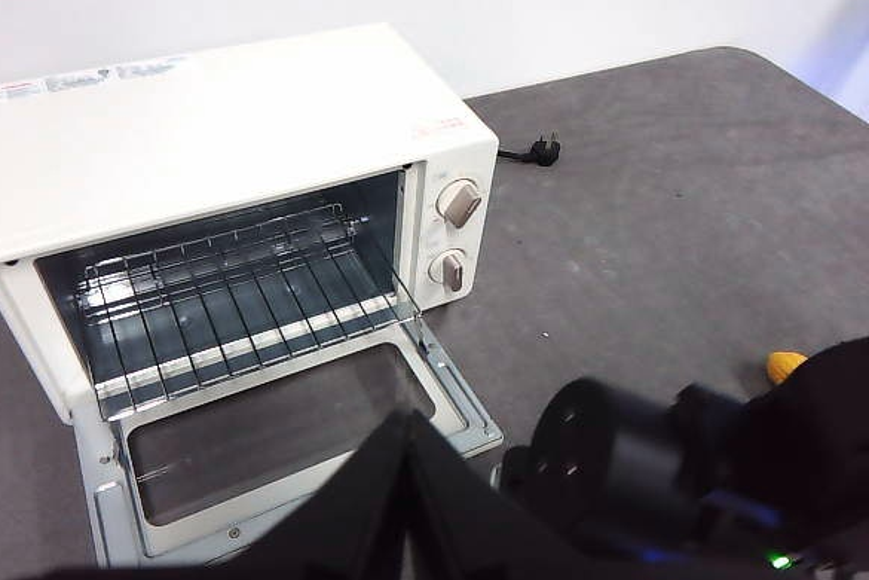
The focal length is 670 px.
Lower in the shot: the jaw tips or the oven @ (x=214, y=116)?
The jaw tips are lower in the shot.
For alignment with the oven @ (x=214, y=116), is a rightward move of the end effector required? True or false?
false
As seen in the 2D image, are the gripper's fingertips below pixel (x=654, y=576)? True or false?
False.
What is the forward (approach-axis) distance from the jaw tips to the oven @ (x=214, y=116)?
It's 42.2 centimeters.
